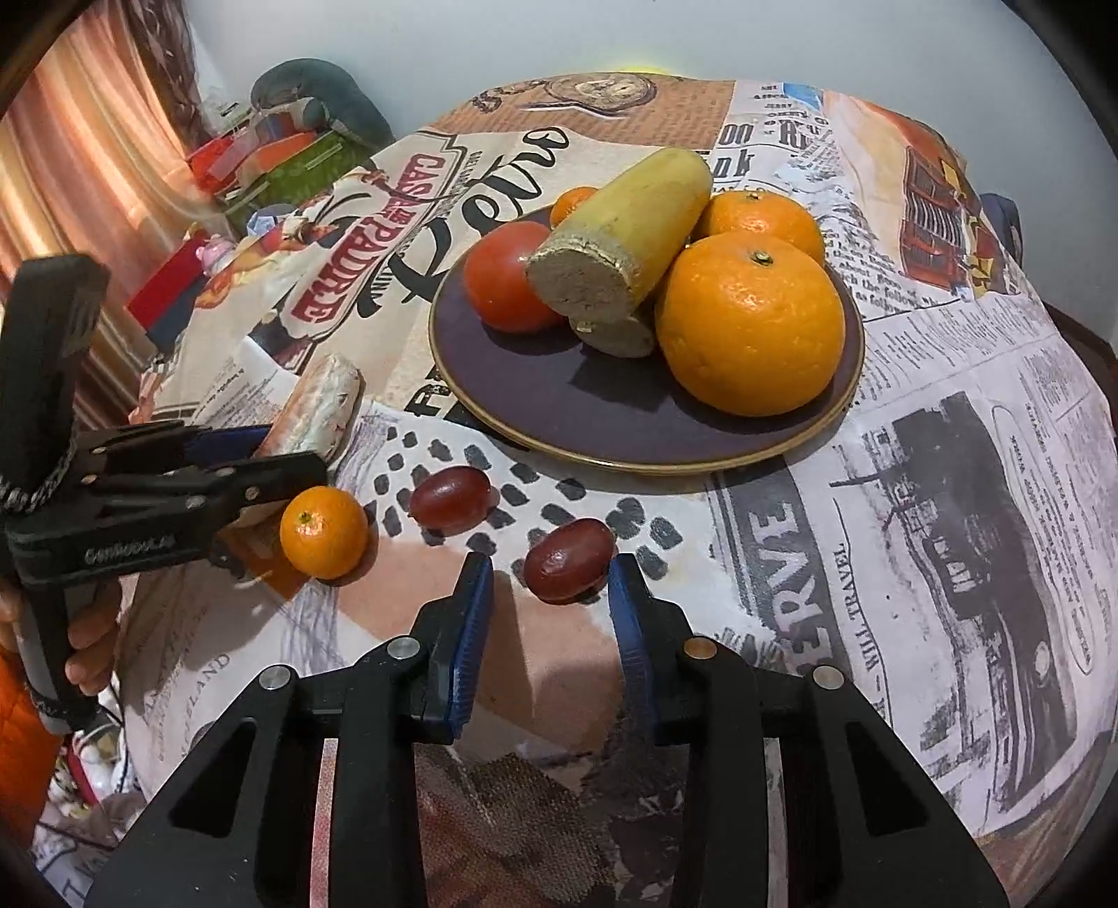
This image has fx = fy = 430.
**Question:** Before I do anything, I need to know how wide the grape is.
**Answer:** 1.9 cm

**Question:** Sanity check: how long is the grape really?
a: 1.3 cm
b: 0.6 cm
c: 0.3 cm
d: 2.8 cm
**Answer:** d

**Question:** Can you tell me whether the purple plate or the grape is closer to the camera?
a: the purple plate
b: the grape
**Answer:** b

